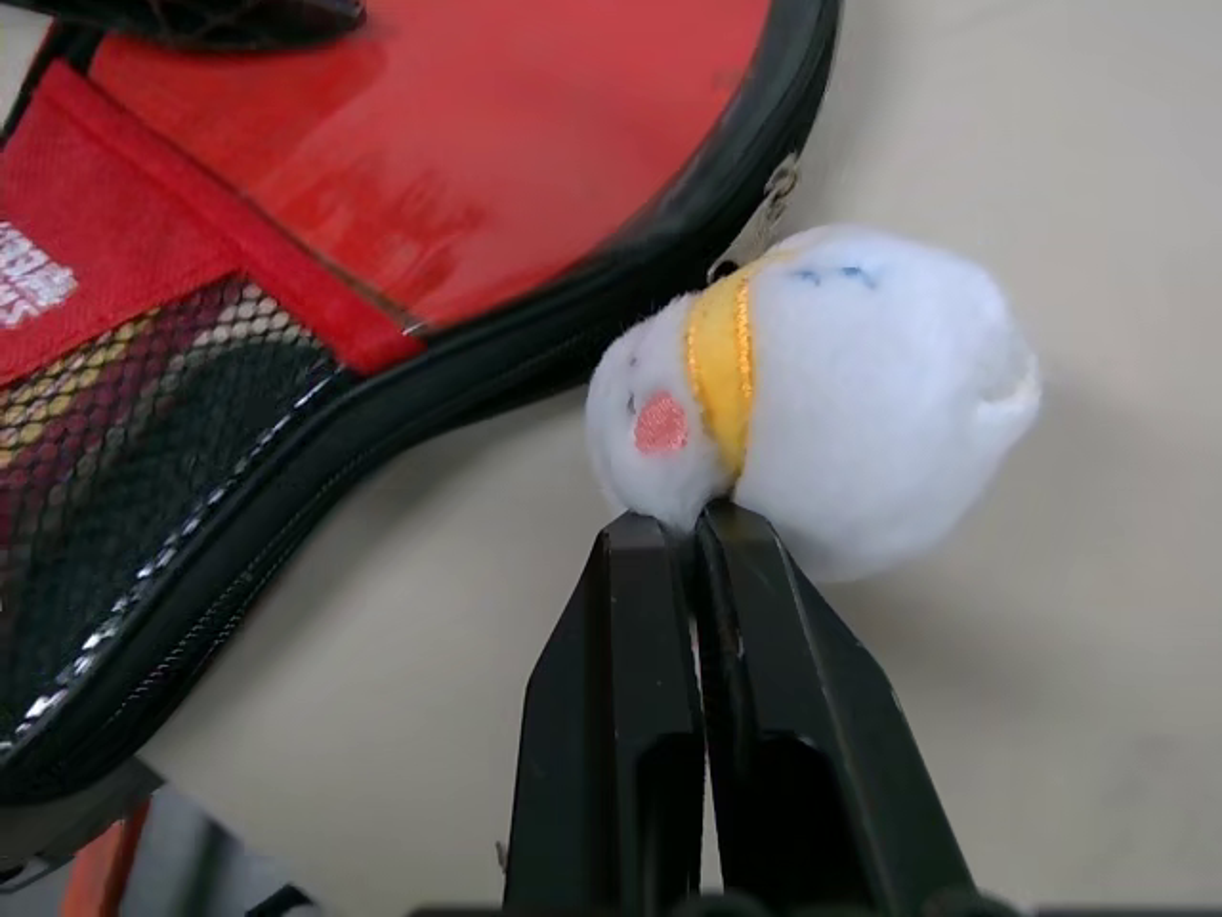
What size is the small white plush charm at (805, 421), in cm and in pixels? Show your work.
True size ≈ 5.2 cm
Edge pixels: (641, 513), (1010, 309)
Size in pixels = √((1010 - 641)² + (513 - 309)²) = 422 px
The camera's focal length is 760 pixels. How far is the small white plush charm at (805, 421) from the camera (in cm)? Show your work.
Depth = focal length × true size / size in pixels = 760 × 5.2 / 422 = 9.4 cm
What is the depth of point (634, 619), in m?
0.07
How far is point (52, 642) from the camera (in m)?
0.13
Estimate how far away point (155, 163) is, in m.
0.16
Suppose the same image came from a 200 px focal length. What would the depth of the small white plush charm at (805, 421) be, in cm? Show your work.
Depth = focal length × true size / size in pixels = 200 × 5.2 / 422 = 2.5 cm
